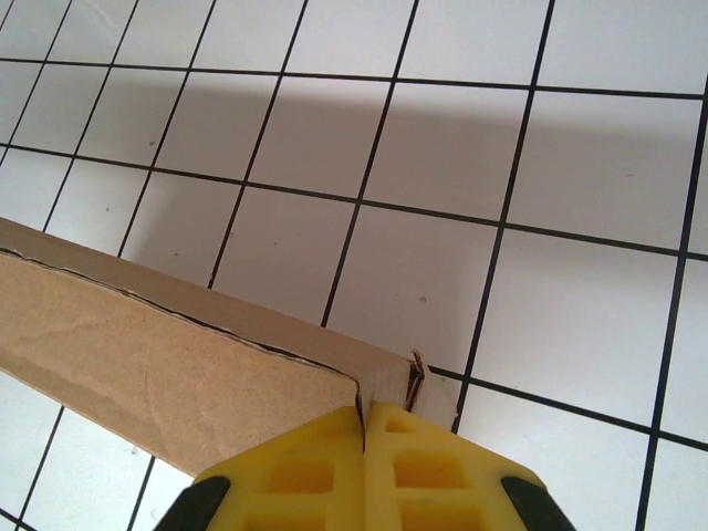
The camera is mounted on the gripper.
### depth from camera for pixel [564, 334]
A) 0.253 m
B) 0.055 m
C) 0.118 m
A) 0.253 m

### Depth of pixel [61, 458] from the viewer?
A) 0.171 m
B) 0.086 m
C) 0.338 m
C) 0.338 m

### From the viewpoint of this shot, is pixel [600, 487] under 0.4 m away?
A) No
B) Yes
B) Yes

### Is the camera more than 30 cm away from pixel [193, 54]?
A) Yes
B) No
A) Yes

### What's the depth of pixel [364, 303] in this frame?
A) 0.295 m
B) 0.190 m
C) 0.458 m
A) 0.295 m

